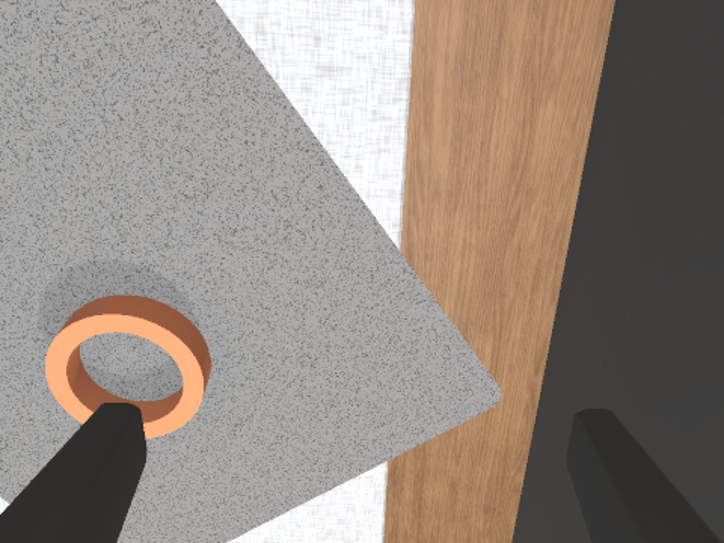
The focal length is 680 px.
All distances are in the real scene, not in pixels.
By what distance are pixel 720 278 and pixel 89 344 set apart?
1.882 feet

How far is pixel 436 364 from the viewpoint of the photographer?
477 millimetres

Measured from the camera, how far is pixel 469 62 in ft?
3.28

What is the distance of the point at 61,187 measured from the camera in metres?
0.41

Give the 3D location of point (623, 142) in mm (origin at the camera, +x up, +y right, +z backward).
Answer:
(175, 356, -913)

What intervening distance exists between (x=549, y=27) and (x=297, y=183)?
2.323 feet

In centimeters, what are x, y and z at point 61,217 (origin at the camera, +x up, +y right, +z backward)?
(3.3, -18.5, -42.5)

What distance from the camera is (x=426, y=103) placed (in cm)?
102.8

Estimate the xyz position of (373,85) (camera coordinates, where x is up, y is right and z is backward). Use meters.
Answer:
(0.105, 0.007, -0.384)

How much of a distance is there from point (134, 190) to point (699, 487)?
62.1 centimetres

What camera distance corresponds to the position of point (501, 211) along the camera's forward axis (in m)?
1.11

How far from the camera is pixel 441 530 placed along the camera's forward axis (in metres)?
1.48

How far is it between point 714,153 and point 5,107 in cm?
62.8

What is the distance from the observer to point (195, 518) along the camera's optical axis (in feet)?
1.81

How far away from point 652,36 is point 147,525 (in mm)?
778

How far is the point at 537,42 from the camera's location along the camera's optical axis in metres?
0.98

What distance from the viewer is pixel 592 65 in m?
1.00
